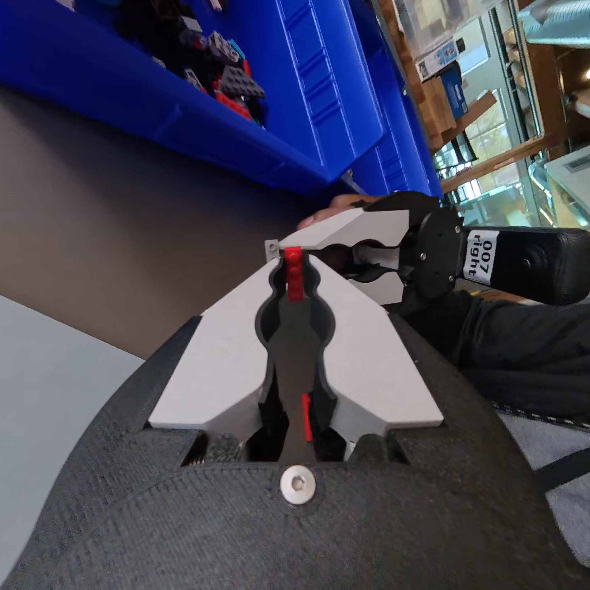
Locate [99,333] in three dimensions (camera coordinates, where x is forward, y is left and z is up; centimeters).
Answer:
(12.3, 8.3, -1.6)

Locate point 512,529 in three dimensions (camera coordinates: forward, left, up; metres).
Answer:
(0.049, -0.036, -0.039)

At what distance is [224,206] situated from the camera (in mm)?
208

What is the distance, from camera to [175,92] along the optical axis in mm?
123

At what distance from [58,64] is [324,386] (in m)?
0.14

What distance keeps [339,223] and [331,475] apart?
149 mm

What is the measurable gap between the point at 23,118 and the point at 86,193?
0.116 ft

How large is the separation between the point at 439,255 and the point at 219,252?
16.3 centimetres

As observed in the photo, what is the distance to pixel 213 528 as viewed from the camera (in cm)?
4.6

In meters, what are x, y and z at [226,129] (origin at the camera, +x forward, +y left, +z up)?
(0.148, 0.035, 0.086)

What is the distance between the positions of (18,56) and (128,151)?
6.4 cm

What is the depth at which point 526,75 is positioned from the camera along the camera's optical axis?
4.75 metres

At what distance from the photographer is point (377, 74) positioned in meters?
0.44

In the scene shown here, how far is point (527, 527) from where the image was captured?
0.05 m

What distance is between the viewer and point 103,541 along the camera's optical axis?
4.5cm

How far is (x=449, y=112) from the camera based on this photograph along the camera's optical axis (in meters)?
1.28

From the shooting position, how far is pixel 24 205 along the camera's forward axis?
0.11 m

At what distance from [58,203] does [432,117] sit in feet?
5.15
